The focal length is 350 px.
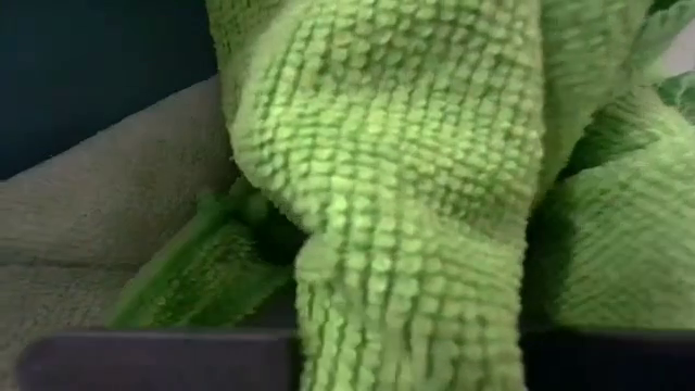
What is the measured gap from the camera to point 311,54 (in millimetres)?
60

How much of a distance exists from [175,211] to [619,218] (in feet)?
0.402

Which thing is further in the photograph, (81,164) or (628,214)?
(81,164)

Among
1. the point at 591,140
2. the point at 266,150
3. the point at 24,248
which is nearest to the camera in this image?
the point at 266,150

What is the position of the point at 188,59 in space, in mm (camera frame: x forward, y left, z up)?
(124, 57, 49)

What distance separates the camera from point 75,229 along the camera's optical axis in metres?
0.110

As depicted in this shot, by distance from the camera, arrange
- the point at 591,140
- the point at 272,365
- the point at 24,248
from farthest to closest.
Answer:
the point at 24,248, the point at 591,140, the point at 272,365

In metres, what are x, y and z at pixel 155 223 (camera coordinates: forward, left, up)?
(0.114, 0.063, -0.008)

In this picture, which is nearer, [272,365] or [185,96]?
[272,365]

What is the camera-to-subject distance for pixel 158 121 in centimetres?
11.7

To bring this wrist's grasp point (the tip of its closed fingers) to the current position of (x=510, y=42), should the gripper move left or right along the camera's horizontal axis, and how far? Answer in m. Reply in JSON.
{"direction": "right", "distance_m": 0.018}

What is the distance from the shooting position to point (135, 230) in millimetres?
113

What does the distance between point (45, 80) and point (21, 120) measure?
0.049 feet

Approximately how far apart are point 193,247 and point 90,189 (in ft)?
0.139

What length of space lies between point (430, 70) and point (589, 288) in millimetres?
59

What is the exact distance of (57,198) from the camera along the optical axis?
0.357ft

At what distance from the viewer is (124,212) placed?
113mm

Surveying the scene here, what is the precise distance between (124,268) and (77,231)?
0.060ft

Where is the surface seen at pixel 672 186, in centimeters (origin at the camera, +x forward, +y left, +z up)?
(7.2, -6.7, 0.3)

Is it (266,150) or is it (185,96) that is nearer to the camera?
(266,150)

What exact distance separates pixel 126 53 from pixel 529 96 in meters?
0.128

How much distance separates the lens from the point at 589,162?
85mm

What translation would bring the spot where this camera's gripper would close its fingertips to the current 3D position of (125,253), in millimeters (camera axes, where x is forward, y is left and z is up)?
(2, 82, 1)

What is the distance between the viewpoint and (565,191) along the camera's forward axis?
0.083 m

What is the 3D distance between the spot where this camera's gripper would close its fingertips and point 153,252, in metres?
0.074

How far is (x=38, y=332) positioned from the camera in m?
0.104
